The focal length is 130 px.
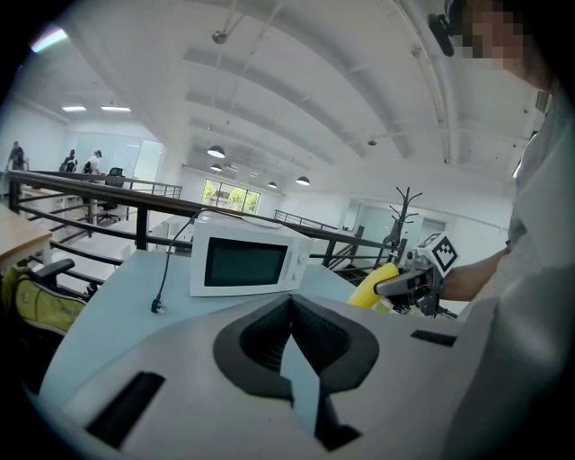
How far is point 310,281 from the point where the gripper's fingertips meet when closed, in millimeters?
667

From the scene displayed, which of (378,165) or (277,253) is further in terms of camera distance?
(378,165)

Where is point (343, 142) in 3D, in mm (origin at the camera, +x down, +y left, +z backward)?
(-2624, -1656, -3542)

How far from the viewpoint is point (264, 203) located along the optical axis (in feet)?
21.672

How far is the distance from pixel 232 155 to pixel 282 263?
700.8cm

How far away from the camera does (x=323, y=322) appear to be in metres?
0.067

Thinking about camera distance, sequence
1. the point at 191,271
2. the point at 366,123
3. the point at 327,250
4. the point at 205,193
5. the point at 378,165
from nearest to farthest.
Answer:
1. the point at 191,271
2. the point at 327,250
3. the point at 366,123
4. the point at 378,165
5. the point at 205,193

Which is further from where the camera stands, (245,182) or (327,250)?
(245,182)

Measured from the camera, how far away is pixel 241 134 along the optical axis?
14.313 feet

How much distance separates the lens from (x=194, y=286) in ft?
1.148

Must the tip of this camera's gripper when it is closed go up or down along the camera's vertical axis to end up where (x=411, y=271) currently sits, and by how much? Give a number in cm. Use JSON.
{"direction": "down", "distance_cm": 2.8}

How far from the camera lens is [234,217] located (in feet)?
1.745

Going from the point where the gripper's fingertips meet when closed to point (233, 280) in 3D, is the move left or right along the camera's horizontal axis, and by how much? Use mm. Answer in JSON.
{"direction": "left", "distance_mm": 194}

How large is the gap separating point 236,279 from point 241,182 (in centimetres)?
662.3

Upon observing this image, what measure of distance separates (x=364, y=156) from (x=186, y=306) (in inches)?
215.50

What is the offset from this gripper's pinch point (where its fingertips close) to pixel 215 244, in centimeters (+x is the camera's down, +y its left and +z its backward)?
(-0.7, 22.1, -25.3)

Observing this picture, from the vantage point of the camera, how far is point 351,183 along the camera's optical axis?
4.665 m

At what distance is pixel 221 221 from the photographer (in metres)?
0.404

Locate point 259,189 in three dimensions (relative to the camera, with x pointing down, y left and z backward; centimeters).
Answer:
(-200.3, 149.1, -658.3)

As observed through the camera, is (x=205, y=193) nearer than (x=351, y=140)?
No

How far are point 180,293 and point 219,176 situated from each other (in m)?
6.960

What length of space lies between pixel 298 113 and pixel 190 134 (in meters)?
4.507

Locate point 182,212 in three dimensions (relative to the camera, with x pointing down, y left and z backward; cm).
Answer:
(-8.4, 54.3, -59.0)

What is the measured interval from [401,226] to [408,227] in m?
3.906

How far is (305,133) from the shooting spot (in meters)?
3.890

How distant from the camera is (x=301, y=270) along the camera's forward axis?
0.561 metres

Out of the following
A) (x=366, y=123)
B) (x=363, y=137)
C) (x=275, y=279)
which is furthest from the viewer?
(x=363, y=137)
